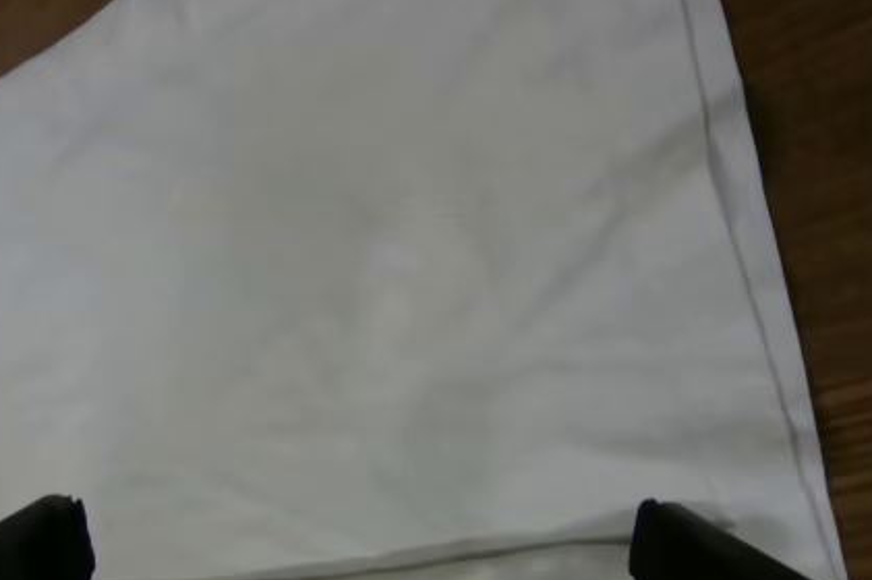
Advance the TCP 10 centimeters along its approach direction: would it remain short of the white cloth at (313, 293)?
yes
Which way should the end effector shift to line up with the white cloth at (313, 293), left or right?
That's left.
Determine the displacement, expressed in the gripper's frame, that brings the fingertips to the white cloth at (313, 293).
It's 1.8 centimeters left, 3.6 centimeters down and 15.5 centimeters forward in the gripper's frame.
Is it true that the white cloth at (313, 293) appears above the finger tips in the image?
Yes.
